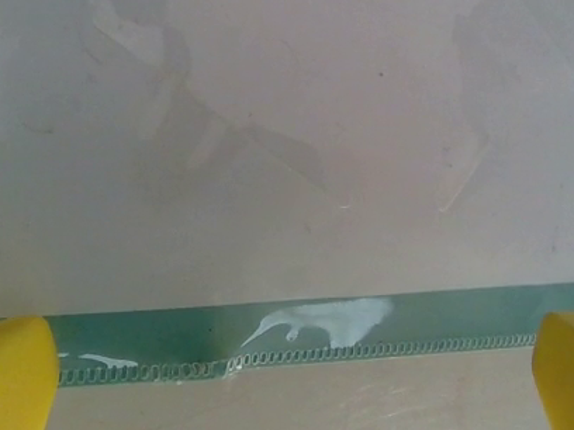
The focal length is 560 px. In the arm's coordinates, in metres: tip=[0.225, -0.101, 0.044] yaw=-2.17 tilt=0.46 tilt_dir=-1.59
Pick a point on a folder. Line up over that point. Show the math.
Folder: at (187, 342)
Spot straight below the gripper: (242, 273)
Gap right in the image ≈ -0.013 m
Gap up in the image ≈ -0.013 m
Image right, in the arm's axes = (cos(yaw), sin(yaw)) = (cos(-2.17), sin(-2.17)) = (-0.564, -0.826)
Image up, in the arm's axes = (-sin(yaw), cos(yaw)) = (0.826, -0.564)
Move = gap right × image right + gap up × image up = -0.013 × (-0.564, -0.826) + (-0.013) × (0.826, -0.564) = (-0.003, 0.018) m
New position = tip + move = (0.225, -0.101) + (-0.003, 0.018) = (0.222, -0.083) m
Length of the move = √((-0.003)² + 0.018²) = 0.018 m
Lined up to begin with (within 0.02 m)? 0.018 < 0.02, so yes
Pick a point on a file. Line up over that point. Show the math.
File: at (284, 82)
Spot straight below the gripper: (242, 273)
Gap right in the image ≈ 0.009 m
Gap up in the image ≈ 0.041 m
Image right, in the arm's axes = (cos(yaw), sin(yaw)) = (cos(-2.17), sin(-2.17)) = (-0.564, -0.826)
Image up, in the arm's axes = (-sin(yaw), cos(yaw)) = (0.826, -0.564)
Move = gap right × image right + gap up × image up = 0.009 × (-0.564, -0.826) + 0.041 × (0.826, -0.564) = (0.029, -0.031) m
New position = tip + move = (0.225, -0.101) + (0.029, -0.031) = (0.254, -0.132) m
Length of the move = √(0.029² + (-0.031)²) = 0.042 m
Lined up to begin with (within 0.02 m)? 0.042 ≥ 0.02, so no
